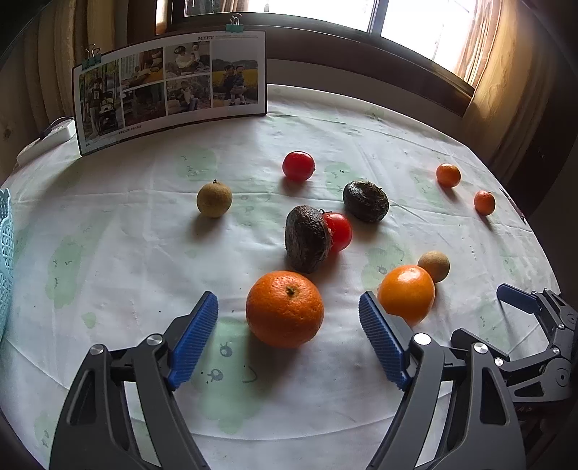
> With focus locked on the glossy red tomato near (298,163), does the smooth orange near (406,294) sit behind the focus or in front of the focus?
in front of the focus
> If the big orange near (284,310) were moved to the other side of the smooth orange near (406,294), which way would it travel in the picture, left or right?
right
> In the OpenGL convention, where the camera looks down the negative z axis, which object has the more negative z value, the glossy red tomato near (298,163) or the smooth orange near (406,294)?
the glossy red tomato
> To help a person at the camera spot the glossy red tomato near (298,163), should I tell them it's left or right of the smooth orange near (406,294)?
left
